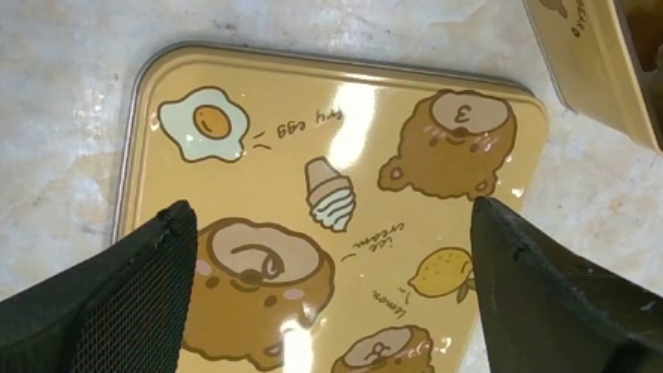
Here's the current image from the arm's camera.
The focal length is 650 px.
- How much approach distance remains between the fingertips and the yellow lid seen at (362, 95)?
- About 3.7 in, forward only.
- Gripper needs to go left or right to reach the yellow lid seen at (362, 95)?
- My answer: right.
